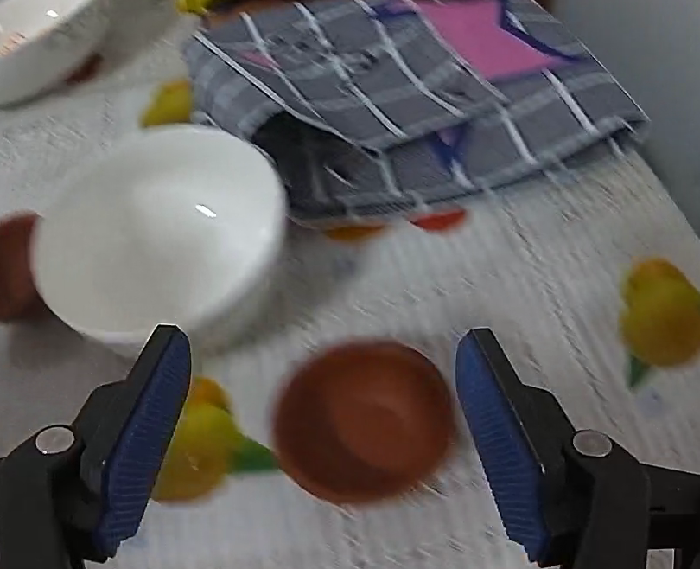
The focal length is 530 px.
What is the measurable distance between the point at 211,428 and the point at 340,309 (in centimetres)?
8.7

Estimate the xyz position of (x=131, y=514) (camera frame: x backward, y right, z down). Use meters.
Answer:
(-0.078, -0.035, 0.039)

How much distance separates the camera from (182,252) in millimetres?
284

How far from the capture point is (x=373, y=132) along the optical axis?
0.28 m

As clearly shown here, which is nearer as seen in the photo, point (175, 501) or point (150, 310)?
point (175, 501)

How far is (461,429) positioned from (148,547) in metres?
0.15

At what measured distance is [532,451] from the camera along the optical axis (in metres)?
0.08

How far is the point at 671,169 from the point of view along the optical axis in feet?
1.44

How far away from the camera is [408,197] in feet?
0.93

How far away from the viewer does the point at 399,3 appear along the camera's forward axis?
33.6 centimetres

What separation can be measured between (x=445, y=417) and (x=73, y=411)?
0.18m

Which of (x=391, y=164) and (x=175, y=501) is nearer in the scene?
(x=175, y=501)

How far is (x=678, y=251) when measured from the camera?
26.7 centimetres

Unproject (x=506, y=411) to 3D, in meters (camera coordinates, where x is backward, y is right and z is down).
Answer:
(-0.090, 0.028, 0.023)

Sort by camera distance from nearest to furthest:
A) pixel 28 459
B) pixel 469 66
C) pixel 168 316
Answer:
1. pixel 28 459
2. pixel 168 316
3. pixel 469 66

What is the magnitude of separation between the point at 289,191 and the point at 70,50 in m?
0.25

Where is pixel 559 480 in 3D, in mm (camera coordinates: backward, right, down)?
(-75, 32, 31)

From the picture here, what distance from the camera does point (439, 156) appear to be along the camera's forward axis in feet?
0.96

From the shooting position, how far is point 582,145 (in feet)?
0.86

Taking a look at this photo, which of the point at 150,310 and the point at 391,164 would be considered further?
the point at 391,164

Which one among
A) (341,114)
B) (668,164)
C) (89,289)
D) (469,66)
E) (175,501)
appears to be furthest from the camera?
(668,164)

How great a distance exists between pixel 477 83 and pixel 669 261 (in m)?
0.16

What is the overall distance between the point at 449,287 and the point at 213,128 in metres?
0.15
